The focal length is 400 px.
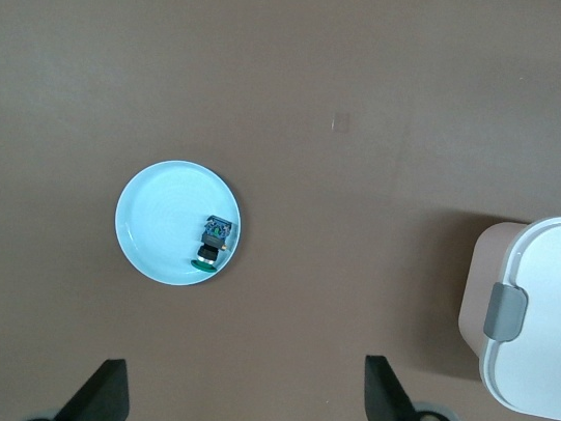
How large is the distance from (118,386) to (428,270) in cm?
54.4

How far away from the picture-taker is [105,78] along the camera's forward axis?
582 mm

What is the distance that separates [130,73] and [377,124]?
0.369 m

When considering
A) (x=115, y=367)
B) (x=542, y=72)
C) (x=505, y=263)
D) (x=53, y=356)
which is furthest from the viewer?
(x=53, y=356)

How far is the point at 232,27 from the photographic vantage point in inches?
22.53

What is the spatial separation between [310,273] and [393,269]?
125 millimetres

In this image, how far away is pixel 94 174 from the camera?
598 mm

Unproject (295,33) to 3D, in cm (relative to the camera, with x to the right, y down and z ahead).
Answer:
(2.0, -25.2, 57.2)

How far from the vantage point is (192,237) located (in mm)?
603

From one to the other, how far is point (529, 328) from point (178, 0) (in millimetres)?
617

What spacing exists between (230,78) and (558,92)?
0.470 meters

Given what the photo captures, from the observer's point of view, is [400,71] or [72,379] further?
[72,379]

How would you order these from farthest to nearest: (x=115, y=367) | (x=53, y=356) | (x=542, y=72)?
(x=53, y=356) → (x=542, y=72) → (x=115, y=367)

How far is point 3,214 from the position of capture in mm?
606

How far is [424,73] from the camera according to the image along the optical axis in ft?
1.891

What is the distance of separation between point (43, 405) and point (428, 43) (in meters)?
0.818

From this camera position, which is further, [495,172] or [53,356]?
[53,356]

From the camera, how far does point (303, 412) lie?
63.5 centimetres

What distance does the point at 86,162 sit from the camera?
59.6 centimetres

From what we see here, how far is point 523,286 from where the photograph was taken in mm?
448

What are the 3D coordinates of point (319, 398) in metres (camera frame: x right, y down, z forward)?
(0.062, 0.297, 0.632)

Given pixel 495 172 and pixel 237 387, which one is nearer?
pixel 495 172

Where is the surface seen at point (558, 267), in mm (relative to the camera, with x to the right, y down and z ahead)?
(307, 62, 445)
